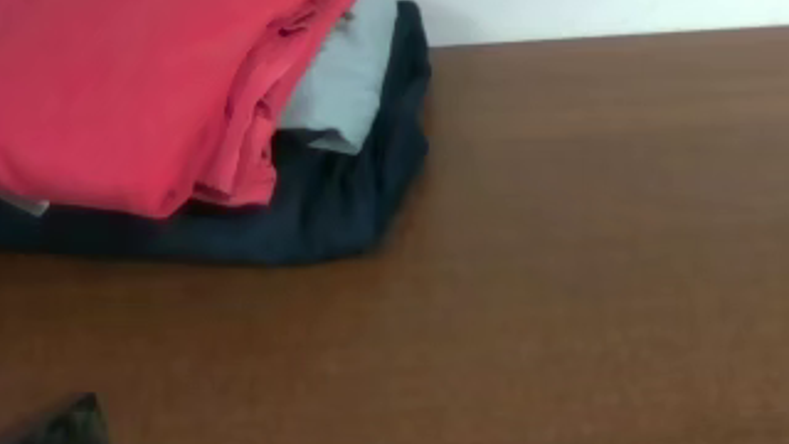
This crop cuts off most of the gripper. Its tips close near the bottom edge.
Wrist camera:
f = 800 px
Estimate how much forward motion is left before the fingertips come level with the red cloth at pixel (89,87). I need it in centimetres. 28.3 centimetres.
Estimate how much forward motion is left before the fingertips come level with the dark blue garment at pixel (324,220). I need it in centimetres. 26.1 centimetres.
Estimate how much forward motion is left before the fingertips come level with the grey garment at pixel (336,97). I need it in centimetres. 30.0 centimetres.
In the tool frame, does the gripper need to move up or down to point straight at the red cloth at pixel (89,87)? For pointing at the red cloth at pixel (89,87), the required vertical shift in the tool frame is down.
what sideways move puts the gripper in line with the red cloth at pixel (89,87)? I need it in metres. Should be 0.198 metres to the left.
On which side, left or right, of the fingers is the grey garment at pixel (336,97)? Left, as far as I can tell.
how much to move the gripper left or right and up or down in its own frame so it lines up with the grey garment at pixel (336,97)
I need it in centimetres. Go 8.4 centimetres to the left and 8.2 centimetres down.
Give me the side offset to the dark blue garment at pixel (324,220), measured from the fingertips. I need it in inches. About 3.4 inches to the left, I think.
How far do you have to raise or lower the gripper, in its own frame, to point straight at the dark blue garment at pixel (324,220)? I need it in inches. Shift 5.1 inches down.
